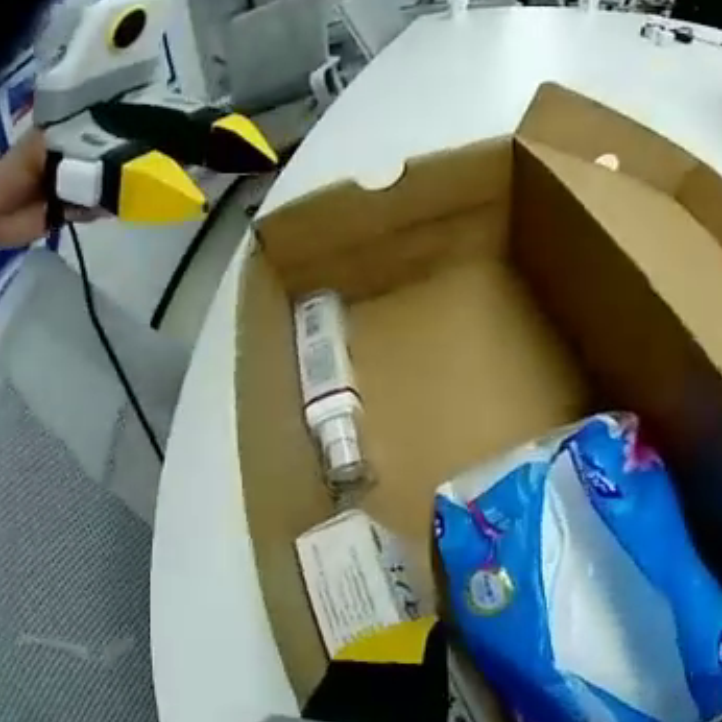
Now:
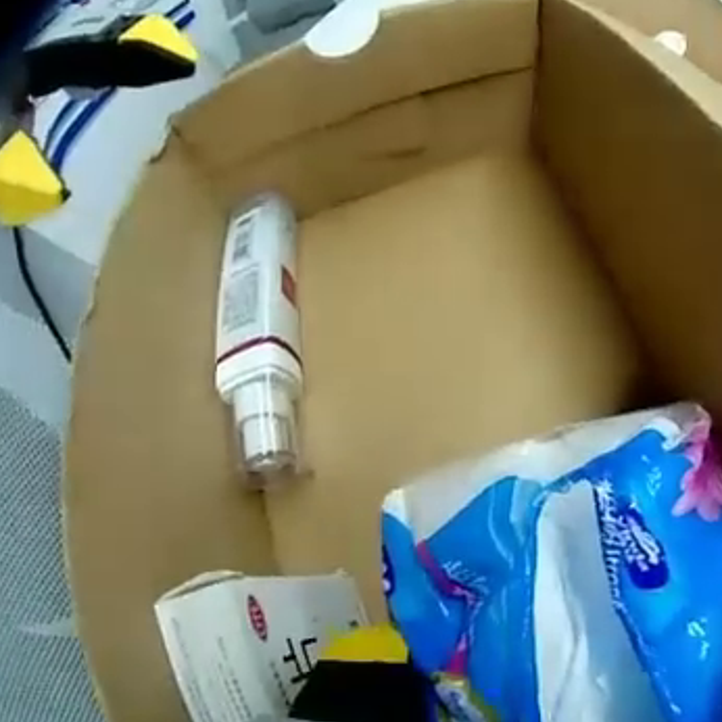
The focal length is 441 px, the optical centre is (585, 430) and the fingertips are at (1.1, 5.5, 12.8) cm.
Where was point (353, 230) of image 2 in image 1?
[386, 314]
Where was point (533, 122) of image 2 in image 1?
[510, 235]
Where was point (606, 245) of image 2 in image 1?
[564, 318]
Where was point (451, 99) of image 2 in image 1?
[453, 220]
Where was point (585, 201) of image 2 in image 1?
[549, 290]
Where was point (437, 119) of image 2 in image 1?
[443, 234]
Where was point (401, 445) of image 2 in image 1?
[437, 458]
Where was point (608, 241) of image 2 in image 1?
[565, 316]
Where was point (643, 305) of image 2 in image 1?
[596, 360]
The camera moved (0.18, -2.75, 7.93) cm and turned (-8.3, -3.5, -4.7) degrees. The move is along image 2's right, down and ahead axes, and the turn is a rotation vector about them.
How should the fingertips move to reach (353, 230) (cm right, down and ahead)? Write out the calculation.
Match in image 1: (386, 314)
Lens distortion: too large to triangulate
Depth ~ 15.8 cm
Right of the camera ~ -10.1 cm
Down from the camera ~ -8.7 cm
Offset = (right, down, depth) - fingertips = (-10.1, -8.7, 15.8) - (1.1, 5.5, 12.8) = (-11.2, -14.2, 3.0) cm
Between the fingers? no
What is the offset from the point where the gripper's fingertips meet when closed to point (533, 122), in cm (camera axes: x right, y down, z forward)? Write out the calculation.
Match in image 1: (510, 235)
Lens distortion: too large to triangulate
Depth ~ 16.1 cm
Right of the camera ~ -2.4 cm
Down from the camera ~ -13.8 cm
Offset = (right, down, depth) - fingertips = (-2.4, -13.8, 16.1) - (1.1, 5.5, 12.8) = (-3.5, -19.3, 3.3) cm
Between the fingers? no
